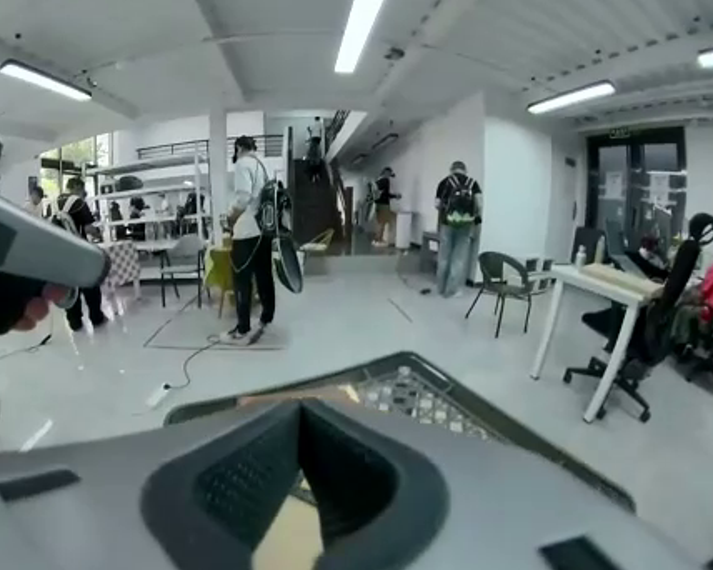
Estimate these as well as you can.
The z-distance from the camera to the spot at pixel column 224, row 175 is 125.9 in.
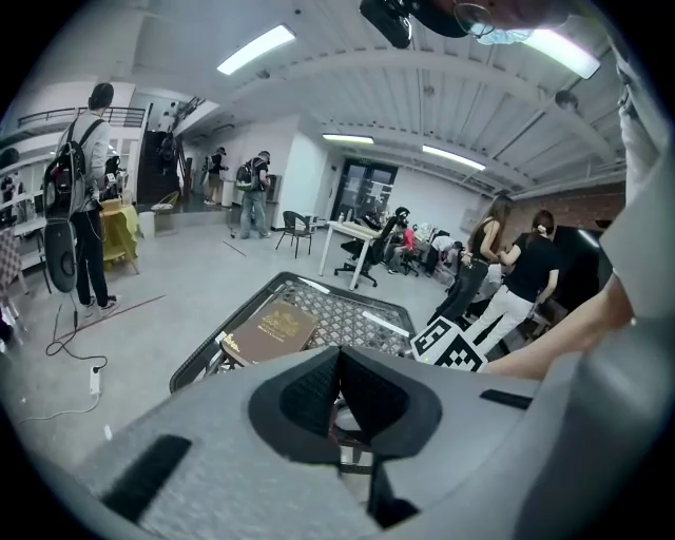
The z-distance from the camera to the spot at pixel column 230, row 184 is 136.9 in.
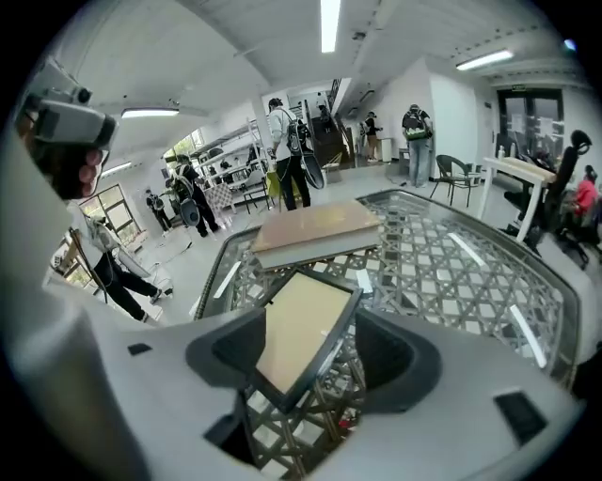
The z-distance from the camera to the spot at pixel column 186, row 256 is 73.5 in.
